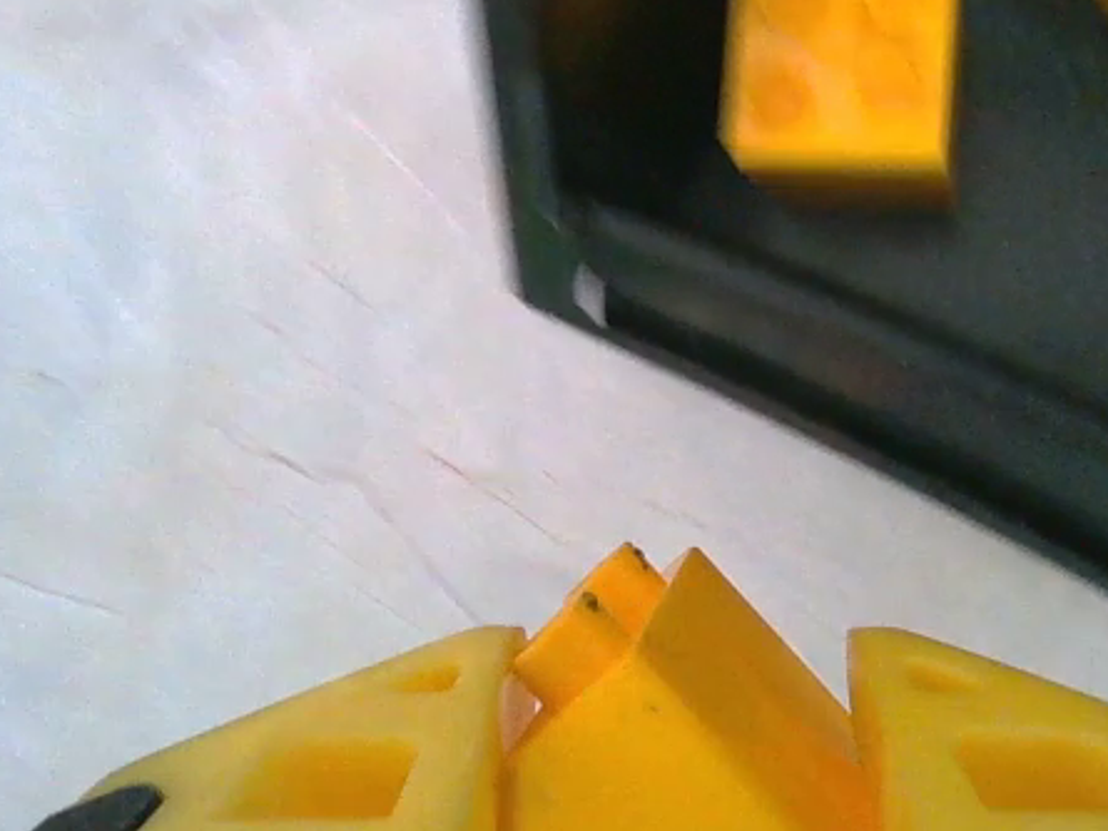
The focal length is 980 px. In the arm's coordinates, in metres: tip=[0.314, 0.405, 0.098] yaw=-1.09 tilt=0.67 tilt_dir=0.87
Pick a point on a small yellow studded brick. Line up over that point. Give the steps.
Small yellow studded brick: at (845, 16)
Spot straight below the gripper: (686, 680)
Gap right in the image ~ 0.013 m
Gap up in the image ~ 0.085 m
Image right, in the arm's axes = (cos(yaw), sin(yaw)) = (cos(-1.09), sin(-1.09)) = (0.462, -0.887)
Image up, in the arm's axes = (-sin(yaw), cos(yaw)) = (0.887, 0.462)
Move = gap right * image right + gap up * image up = 0.013 * (0.462, -0.887) + 0.085 * (0.887, 0.462) = (0.081, 0.028) m
Goal = tip + move = (0.314, 0.405) + (0.081, 0.028) = (0.395, 0.433) m
Distance to move = sqrt(0.081**2 + 0.028**2) = 0.086 m
Lined up to begin with (within 0.02 m)? 0.086 >= 0.02, so no
